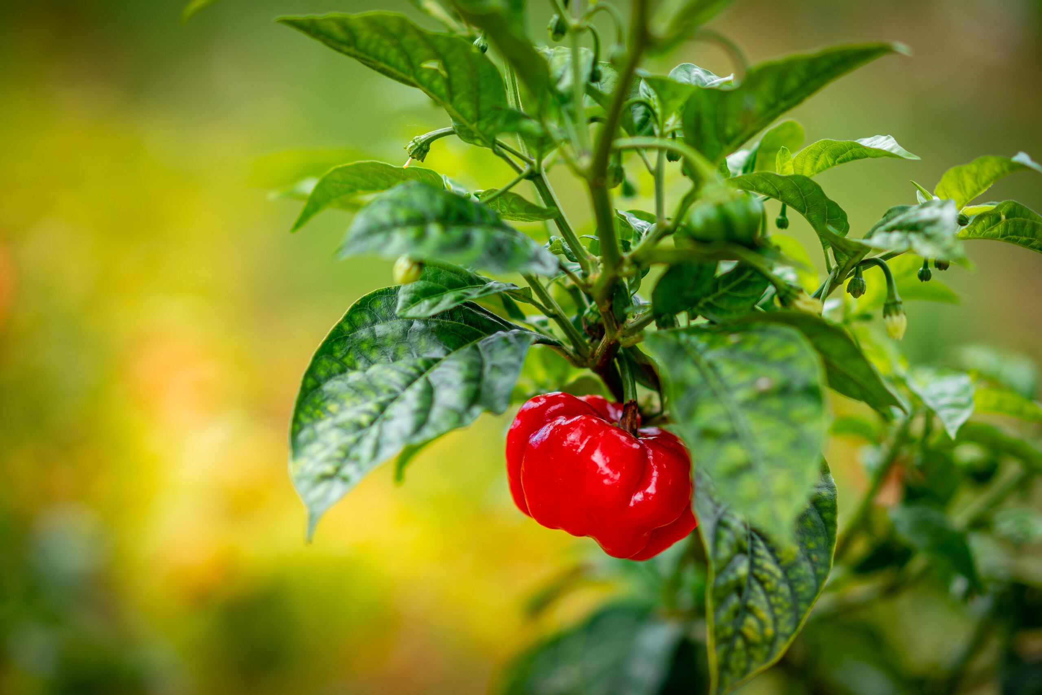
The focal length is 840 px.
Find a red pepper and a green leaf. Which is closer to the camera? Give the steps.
Red pepper: pixel (600, 474), depth ~ 22.5 cm
Green leaf: pixel (394, 390), depth ~ 20.2 cm
Comparison: 20.2 < 22.5
Answer: green leaf
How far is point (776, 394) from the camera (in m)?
0.173
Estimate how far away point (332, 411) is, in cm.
19.8
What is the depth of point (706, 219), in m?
0.182
